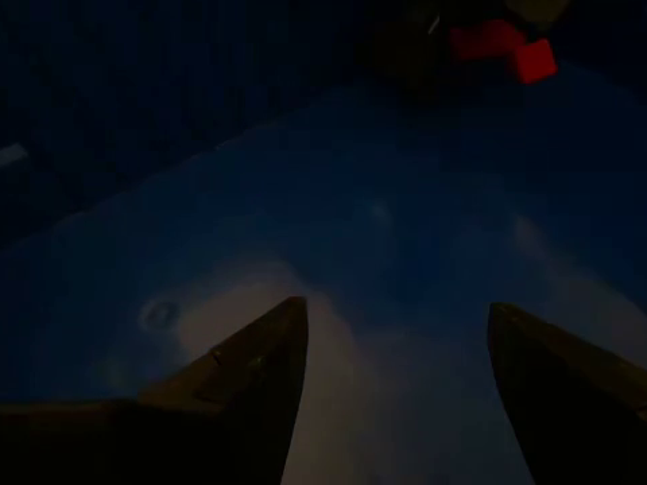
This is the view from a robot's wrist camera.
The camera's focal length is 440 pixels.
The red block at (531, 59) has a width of 3.5 cm.
